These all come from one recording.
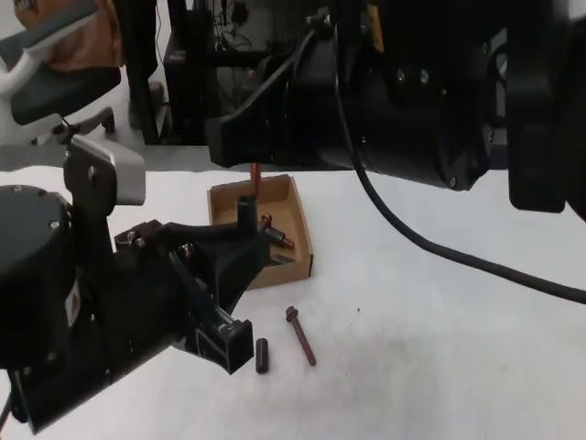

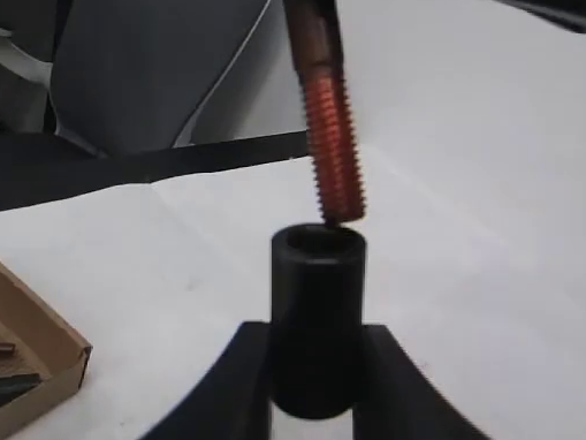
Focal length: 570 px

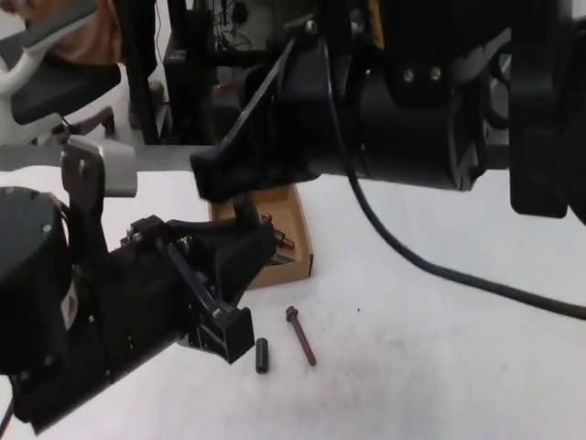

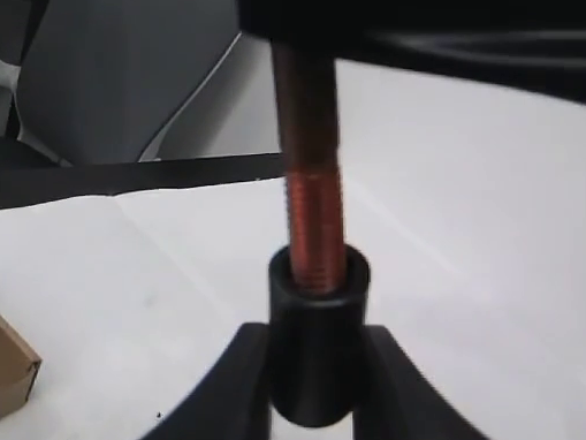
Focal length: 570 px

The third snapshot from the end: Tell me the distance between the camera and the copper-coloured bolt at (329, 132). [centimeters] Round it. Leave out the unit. 9
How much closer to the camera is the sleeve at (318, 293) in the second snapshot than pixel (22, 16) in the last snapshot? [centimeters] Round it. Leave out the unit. 118
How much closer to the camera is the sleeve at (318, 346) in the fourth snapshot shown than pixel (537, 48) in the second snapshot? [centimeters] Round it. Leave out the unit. 60
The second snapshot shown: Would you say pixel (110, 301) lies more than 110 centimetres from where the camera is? no
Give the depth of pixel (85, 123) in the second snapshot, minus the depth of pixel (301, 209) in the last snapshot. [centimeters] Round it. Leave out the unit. 107
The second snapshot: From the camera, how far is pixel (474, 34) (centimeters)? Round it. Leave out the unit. 74
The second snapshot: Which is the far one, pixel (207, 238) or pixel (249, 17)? pixel (249, 17)
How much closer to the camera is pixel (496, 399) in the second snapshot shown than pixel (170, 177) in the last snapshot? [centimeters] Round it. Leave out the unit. 20
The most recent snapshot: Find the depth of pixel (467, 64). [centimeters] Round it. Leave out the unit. 6
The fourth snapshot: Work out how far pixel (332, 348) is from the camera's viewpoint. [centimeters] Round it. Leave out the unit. 10
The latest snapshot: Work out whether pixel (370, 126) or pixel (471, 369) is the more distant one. pixel (370, 126)
